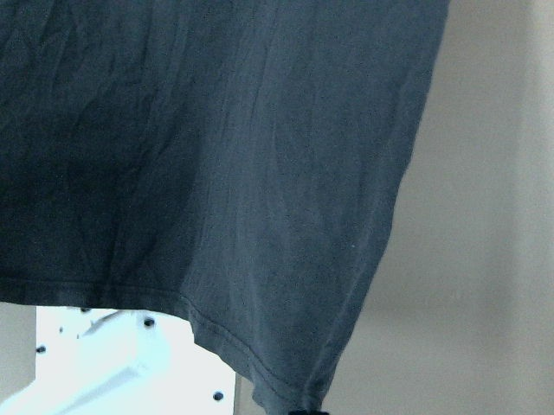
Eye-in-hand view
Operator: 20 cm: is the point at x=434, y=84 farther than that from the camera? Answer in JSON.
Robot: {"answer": true}
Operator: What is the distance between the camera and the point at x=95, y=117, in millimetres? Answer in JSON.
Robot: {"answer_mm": 316}
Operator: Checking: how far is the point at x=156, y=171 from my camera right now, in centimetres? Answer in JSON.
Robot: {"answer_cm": 32.2}
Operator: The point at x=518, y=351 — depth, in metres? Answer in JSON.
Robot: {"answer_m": 0.310}
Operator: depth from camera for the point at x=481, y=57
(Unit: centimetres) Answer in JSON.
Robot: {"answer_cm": 31.2}
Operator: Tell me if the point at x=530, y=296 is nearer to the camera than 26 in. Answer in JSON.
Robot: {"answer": true}
